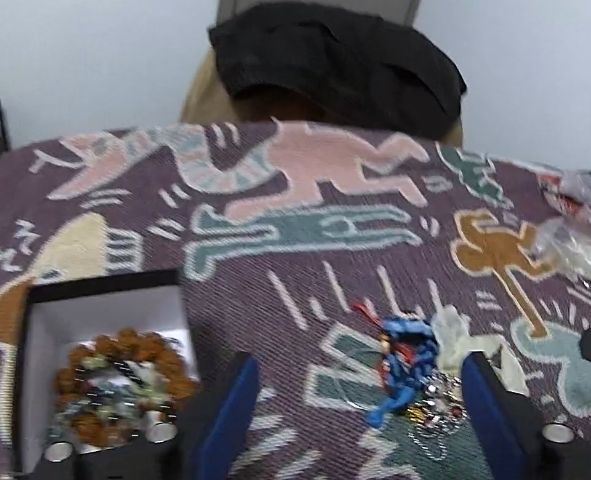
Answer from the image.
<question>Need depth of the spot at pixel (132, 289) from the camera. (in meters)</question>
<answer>0.211 meters</answer>
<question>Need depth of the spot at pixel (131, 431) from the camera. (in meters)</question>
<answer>0.166 meters</answer>
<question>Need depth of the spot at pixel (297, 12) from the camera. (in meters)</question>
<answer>0.600 meters</answer>
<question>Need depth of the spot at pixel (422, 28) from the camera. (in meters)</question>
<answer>1.463 meters</answer>
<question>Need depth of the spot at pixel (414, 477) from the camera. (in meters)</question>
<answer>0.185 meters</answer>
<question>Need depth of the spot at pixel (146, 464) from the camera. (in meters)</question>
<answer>0.066 meters</answer>
